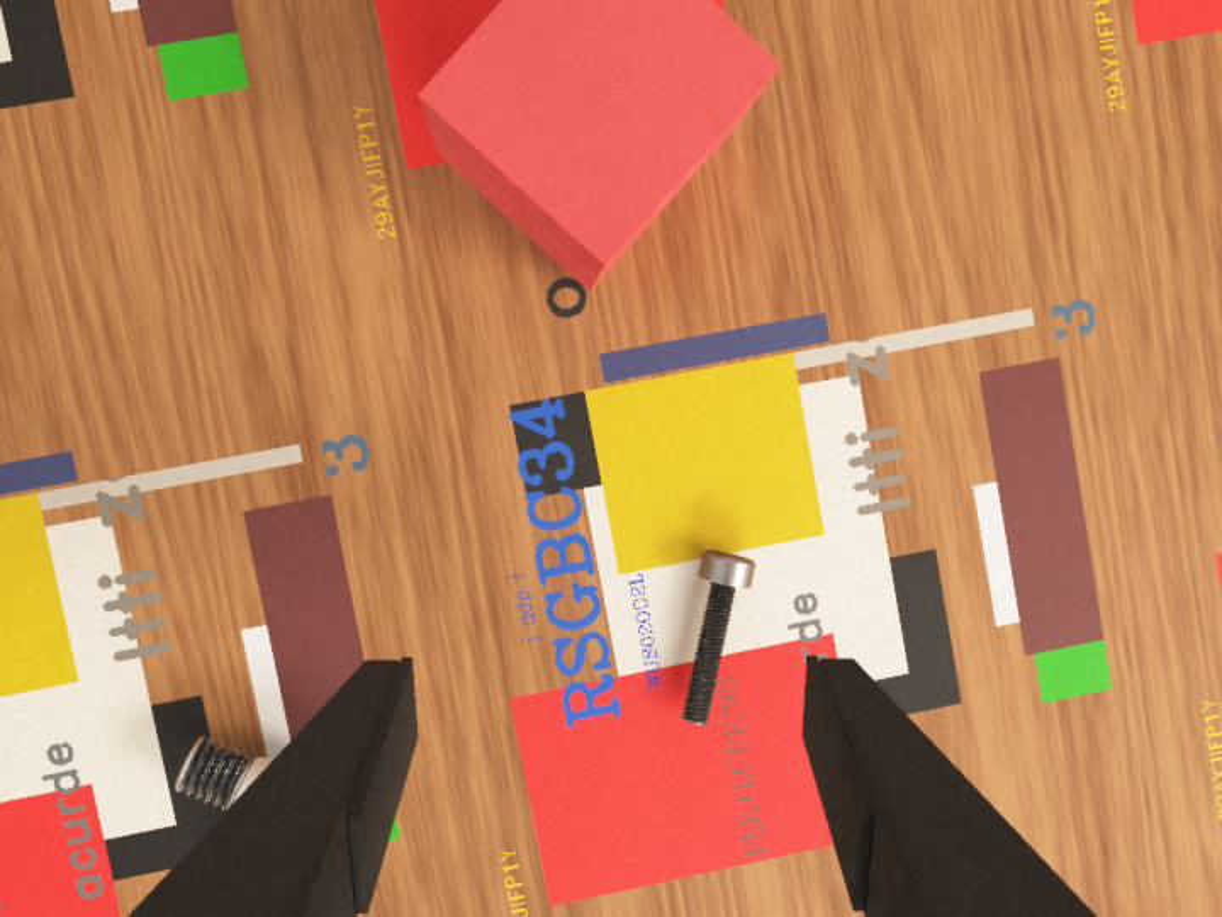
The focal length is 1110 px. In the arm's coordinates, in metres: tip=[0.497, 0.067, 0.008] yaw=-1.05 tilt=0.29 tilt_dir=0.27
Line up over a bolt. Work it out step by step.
Bolt: at (713, 627)
Spot straight below the gripper: (585, 613)
Offset right in the image: about 0.026 m
Offset up in the image: about -0.002 m
Image right, in the arm's axes = (cos(yaw), sin(yaw)) = (cos(-1.05), sin(-1.05)) = (0.498, -0.867)
Image up, in the arm's axes = (-sin(yaw), cos(yaw)) = (0.867, 0.498)
Move = offset right * image right + offset up * image up = 0.026 * (0.498, -0.867) + (-0.002) * (0.867, 0.498) = (0.011, -0.024) m
Goal = tip + move = (0.497, 0.067) + (0.011, -0.024) = (0.508, 0.043) m
Length of the move = sqrt(0.011^2 + (-0.024)^2) = 0.026 m
Lined up already (within 0.02 m)? 0.026 >= 0.02, so no
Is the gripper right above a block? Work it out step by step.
Block: at (591, 114)
Spot straight below the gripper: (585, 613)
Offset right in the image: about 0.000 m
Offset up in the image: about 0.094 m
Image right, in the arm's axes = (cos(yaw), sin(yaw)) = (cos(-1.05), sin(-1.05)) = (0.498, -0.867)
Image up, in the arm's axes = (-sin(yaw), cos(yaw)) = (0.867, 0.498)
Move = offset right * image right + offset up * image up = 0.000 * (0.498, -0.867) + 0.094 * (0.867, 0.498) = (0.081, 0.047) m
Goal = tip + move = (0.497, 0.067) + (0.081, 0.047) = (0.578, 0.114) m
Length of the move = sqrt(0.081^2 + 0.047^2) = 0.094 m
Lined up (within 0.02 m)? 0.094 >= 0.02, so no
